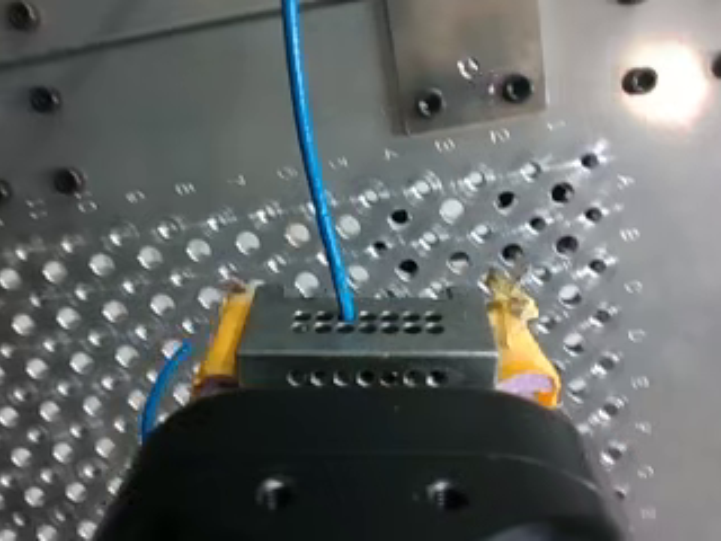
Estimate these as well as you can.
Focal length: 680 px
Query: Based on this photo, what's the distance between the point at 276,219 and the connector at pixel 370,336 (inches)? Number only.
Result: 7.1
Query: Need depth of the connector at pixel 370,336 from the camera. Measure in inches. Number only.
Result: 4.3
Query: Please give distance of the point at 710,379 from the point at 638,373. Measure in inches. Number only.
Result: 1.2
Query: At what distance from the camera does the point at 472,330 appear (inches)? Number only.
Result: 4.4
Query: I want to know how far the point at 472,330 is from the point at 57,485. Measure in inches. Number only.
Result: 11.2
Query: Between the point at 332,118 and the point at 158,289, what's the distance (inches)? Number only.
Result: 4.2
Query: Quick one: depth of the point at 276,219 (inches)? Number only.
Result: 11.2
Query: the depth at the point at 638,373 (inches)? Number only.
Result: 11.2
